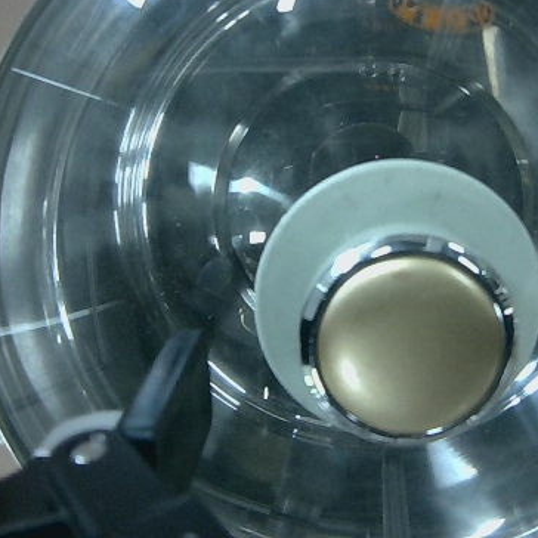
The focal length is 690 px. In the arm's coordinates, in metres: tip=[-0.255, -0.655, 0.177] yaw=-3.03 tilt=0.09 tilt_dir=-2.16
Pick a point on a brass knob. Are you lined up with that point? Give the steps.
Brass knob: at (408, 346)
Where the gripper would land: (413, 348)
Gap right in the picture ≈ -0.003 m
Gap up in the picture ≈ 0.008 m
Picture right, in the arm's axes = (cos(yaw), sin(yaw)) = (cos(-3.03), sin(-3.03)) = (-0.994, -0.111)
Picture up, in the arm's axes = (-sin(yaw), cos(yaw)) = (0.111, -0.994)
Move = gap right * picture right + gap up * picture up = -0.003 * (-0.994, -0.111) + 0.008 * (0.111, -0.994) = (0.004, -0.008) m
Goal = tip + move = (-0.255, -0.655) + (0.004, -0.008) = (-0.251, -0.663) m
Length of the move = sqrt(0.004^2 + (-0.008)^2) = 0.009 m
Lined up (within 0.02 m)? 0.009 < 0.02, so yes
